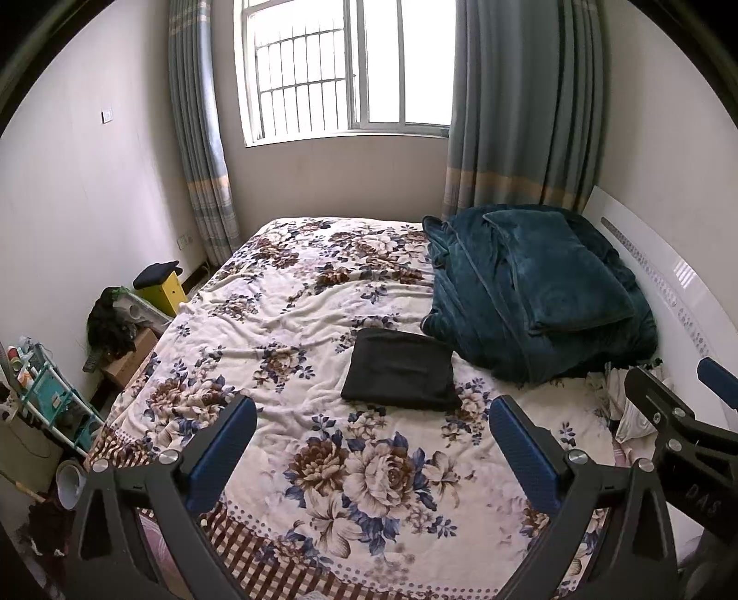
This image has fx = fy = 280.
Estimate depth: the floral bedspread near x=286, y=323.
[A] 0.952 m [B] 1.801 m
A
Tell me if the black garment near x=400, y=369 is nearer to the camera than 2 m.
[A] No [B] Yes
B
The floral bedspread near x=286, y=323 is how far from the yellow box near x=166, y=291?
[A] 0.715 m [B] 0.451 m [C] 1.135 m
C
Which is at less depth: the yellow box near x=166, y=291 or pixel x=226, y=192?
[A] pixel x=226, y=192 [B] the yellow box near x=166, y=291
B
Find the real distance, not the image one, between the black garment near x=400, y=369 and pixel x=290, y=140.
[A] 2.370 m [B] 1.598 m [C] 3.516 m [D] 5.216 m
B
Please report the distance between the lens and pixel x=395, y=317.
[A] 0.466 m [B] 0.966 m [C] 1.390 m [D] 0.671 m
B
